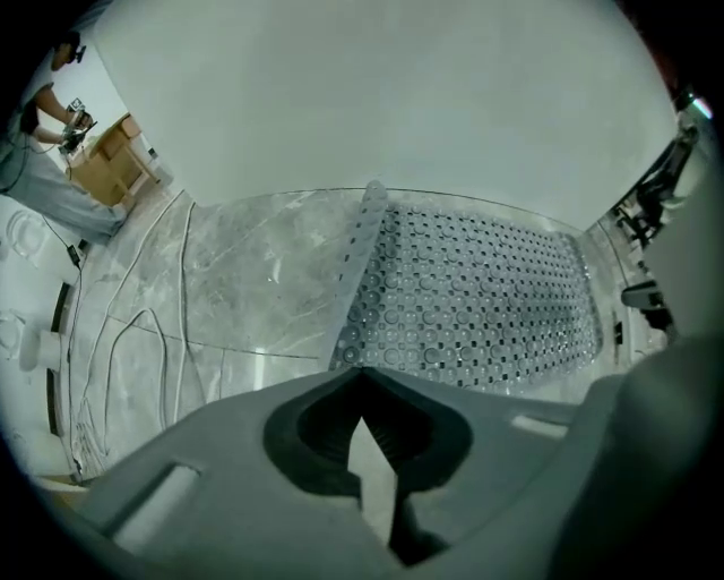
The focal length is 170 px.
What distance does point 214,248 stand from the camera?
0.972 feet

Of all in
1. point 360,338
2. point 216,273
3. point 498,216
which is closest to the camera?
point 360,338

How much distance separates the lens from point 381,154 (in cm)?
27.6

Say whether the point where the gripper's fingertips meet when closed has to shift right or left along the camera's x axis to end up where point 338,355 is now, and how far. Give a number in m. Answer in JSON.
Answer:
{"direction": "left", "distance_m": 0.036}

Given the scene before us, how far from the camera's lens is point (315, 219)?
0.318 metres

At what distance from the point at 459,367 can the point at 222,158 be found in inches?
22.53

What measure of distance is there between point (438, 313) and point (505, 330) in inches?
4.96

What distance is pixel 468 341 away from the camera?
0.727ft

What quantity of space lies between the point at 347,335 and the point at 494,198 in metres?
0.473

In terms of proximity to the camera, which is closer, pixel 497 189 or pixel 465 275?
pixel 465 275

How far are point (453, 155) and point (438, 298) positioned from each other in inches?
11.14

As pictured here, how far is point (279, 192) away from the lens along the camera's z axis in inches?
13.73

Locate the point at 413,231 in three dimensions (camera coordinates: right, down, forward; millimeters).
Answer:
(98, -102, 295)

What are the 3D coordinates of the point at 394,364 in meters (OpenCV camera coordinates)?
(0.046, 0.102, 0.213)

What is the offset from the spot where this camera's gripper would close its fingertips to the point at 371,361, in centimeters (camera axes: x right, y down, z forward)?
(0.7, 4.5, 10.3)

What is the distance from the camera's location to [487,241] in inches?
11.41

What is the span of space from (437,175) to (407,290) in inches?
10.48

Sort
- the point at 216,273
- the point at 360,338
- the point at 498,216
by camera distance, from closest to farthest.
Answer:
the point at 360,338 → the point at 216,273 → the point at 498,216

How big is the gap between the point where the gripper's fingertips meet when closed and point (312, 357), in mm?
144

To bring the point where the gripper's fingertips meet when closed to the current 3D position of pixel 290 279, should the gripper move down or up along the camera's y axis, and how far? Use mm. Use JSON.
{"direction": "up", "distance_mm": 67}

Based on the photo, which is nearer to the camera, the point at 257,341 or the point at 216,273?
the point at 257,341

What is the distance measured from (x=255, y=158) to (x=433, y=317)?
1.445 ft

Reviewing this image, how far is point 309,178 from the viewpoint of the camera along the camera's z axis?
0.323m

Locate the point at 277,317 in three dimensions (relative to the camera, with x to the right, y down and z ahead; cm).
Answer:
(-12.6, 4.7, 24.5)

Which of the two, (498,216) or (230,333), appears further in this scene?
(498,216)

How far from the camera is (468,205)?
0.337 m

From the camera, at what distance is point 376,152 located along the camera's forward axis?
0.895ft
